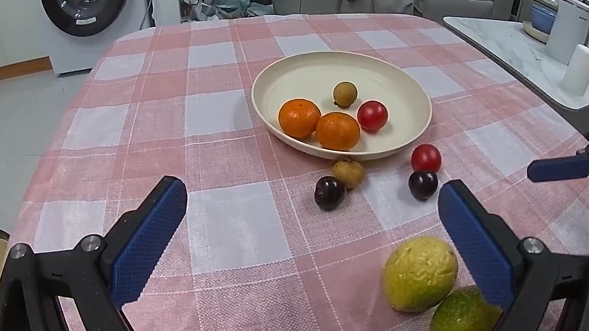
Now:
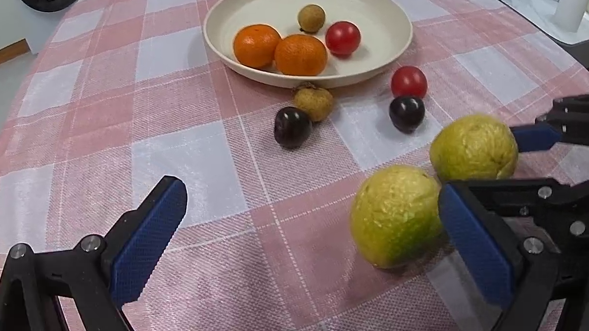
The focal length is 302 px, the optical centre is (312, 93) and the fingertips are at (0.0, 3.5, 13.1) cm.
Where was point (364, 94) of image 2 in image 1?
[388, 166]
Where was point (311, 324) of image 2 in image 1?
out of view
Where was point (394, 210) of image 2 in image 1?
[424, 275]
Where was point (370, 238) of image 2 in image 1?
[399, 289]
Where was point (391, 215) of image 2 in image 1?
[421, 278]
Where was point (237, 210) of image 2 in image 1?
[283, 257]
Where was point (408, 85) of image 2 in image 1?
[426, 162]
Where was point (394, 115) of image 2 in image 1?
[412, 185]
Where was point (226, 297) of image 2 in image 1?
[272, 325]
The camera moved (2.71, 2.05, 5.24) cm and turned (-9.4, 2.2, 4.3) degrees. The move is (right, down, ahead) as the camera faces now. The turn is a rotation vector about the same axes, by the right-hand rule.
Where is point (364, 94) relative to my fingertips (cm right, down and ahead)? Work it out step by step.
In image 1: (388, 166)
Lens distortion: too large to triangulate
Estimated depth ≈ 28.2 cm
Right of the camera = (x - centre x) · depth / focal length = (364 - 312) · 28.2 / 302 = 4.9 cm
Down from the camera = (y - centre y) · depth / focal length = (94 - 93) · 28.2 / 302 = 0.1 cm
From the fingertips = (right, down, depth) - fingertips = (4.9, 0.1, 28.2) - (0.0, 3.5, 13.1) = (4.9, -3.4, 15.1) cm
Is that point where the fingertips would close? no
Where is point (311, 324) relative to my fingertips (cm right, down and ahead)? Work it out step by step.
In image 1: out of view, so can't triangulate
Estimated depth ≈ 13.6 cm
Right of the camera ≈ 0.0 cm
Down from the camera ≈ 13.3 cm
From the fingertips = (right, down, depth) - fingertips = (0.0, 13.3, 13.6) - (0.0, 3.5, 13.1) = (0.0, 9.8, 0.5) cm
Is that point where the fingertips would close? no
